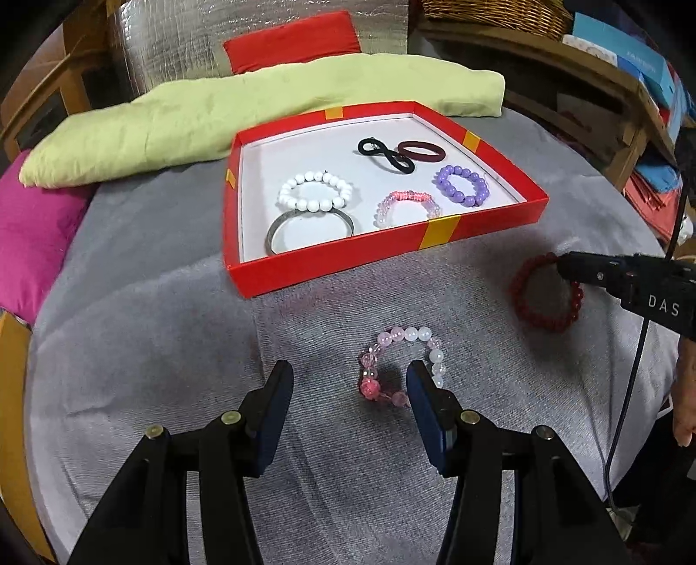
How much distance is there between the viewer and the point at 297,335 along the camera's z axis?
0.498ft

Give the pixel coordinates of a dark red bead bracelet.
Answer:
(545, 299)

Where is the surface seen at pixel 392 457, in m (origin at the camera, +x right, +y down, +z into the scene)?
(0.022, 0.078, 0.113)

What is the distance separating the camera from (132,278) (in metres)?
0.19

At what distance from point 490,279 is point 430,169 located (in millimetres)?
139

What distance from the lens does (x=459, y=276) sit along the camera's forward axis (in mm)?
167

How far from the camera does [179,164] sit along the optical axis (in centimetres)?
29.2

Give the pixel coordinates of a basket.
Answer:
(500,17)

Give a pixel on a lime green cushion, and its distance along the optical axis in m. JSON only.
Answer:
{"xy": [244, 117], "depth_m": 0.277}

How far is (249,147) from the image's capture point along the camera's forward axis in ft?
0.98

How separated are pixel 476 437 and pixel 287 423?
0.10 m

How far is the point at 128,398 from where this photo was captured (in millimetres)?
127

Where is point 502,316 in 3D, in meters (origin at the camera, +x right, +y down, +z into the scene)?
(0.098, 0.011, 0.149)

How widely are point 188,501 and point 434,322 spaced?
17.9cm

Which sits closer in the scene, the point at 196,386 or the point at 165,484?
the point at 165,484

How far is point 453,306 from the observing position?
15.5 cm

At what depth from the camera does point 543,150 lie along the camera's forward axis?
1.037 feet

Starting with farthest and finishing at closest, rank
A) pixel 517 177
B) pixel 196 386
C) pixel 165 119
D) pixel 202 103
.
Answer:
pixel 202 103 → pixel 165 119 → pixel 517 177 → pixel 196 386

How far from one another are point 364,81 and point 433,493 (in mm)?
500

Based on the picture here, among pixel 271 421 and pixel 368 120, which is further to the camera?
pixel 368 120

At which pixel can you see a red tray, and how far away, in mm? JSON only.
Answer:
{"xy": [384, 243], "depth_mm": 162}

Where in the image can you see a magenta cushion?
(31,234)
